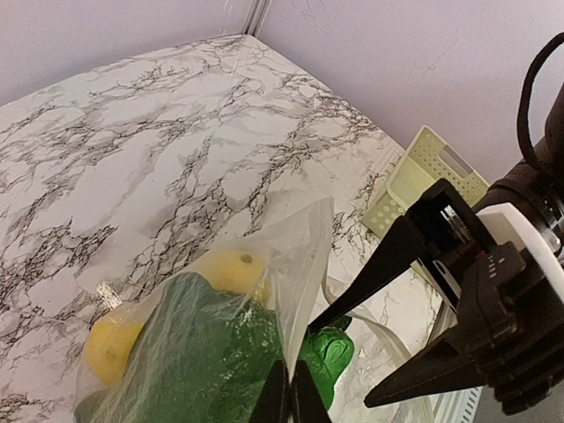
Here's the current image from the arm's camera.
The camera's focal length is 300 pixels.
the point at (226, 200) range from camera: 366 mm
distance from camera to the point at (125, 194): 317 mm
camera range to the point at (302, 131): 507 mm
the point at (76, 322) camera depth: 222 mm
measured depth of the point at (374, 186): 497 mm
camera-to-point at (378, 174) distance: 520 mm
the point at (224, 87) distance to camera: 501 mm
